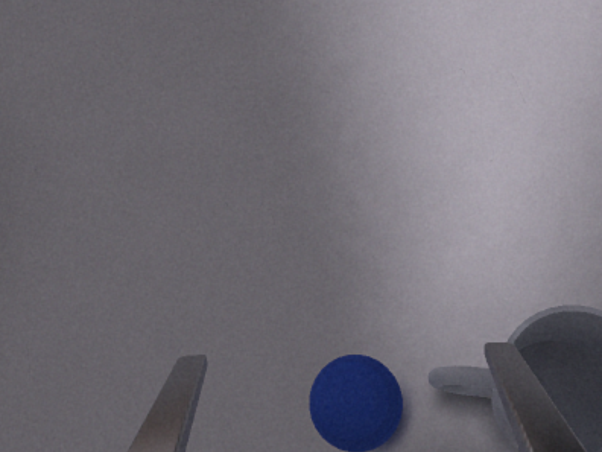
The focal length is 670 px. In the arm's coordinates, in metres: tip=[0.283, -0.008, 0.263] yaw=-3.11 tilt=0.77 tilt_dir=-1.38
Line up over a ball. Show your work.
Ball: at (356, 404)
Going straight down, the gripper lands at: (419, 423)
Error right in the image ≈ -0.032 m
Error up in the image ≈ 0.009 m
Image right, in the arm's axes = (cos(yaw), sin(yaw)) = (cos(-3.11), sin(-3.11)) = (-1.000, -0.032)
Image up, in the arm's axes = (-sin(yaw), cos(yaw)) = (0.032, -1.000)
Move = error right · image right + error up · image up = -0.032 · (-1.000, -0.032) + 0.009 · (0.032, -1.000) = (0.032, -0.008) m
Goal = tip + move = (0.283, -0.008) + (0.032, -0.008) = (0.315, -0.016) m
Length of the move = √(0.032² + (-0.008)²) = 0.033 m
Lined up before moving (within 0.02 m)? 0.033 ≥ 0.02, so no
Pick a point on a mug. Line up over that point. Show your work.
Mug: at (579, 379)
Going straight down, the gripper lands at: (419, 423)
Error right in the image ≈ 0.100 m
Error up in the image ≈ 0.020 m
Image right, in the arm's axes = (cos(yaw), sin(yaw)) = (cos(-3.11), sin(-3.11)) = (-1.000, -0.032)
Image up, in the arm's axes = (-sin(yaw), cos(yaw)) = (0.032, -1.000)
Move = error right · image right + error up · image up = 0.100 · (-1.000, -0.032) + 0.020 · (0.032, -1.000) = (-0.099, -0.023) m
Goal = tip + move = (0.283, -0.008) + (-0.099, -0.023) = (0.184, -0.031) m
Length of the move = √((-0.099)² + (-0.023)²) = 0.102 m
Lined up before moving (within 0.02 m)? 0.102 ≥ 0.02, so no
